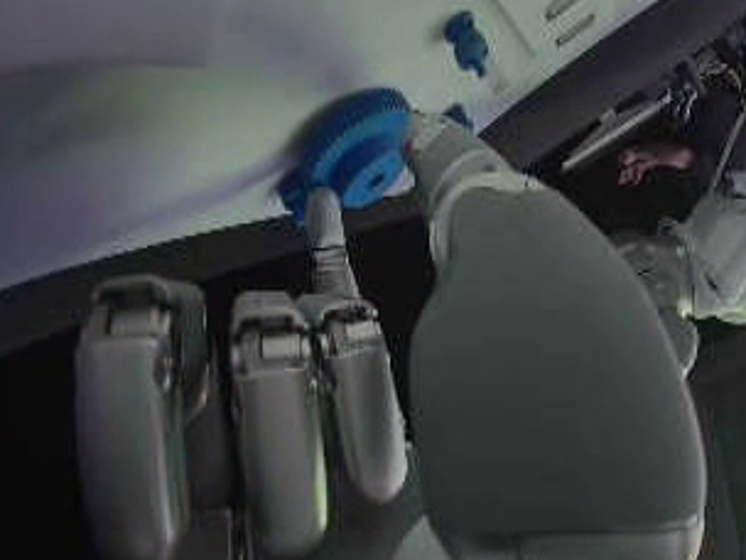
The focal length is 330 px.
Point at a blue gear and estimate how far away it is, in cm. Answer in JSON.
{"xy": [354, 151], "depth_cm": 13.9}
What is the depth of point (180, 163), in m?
0.10
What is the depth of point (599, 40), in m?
0.20
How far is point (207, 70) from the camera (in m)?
0.08
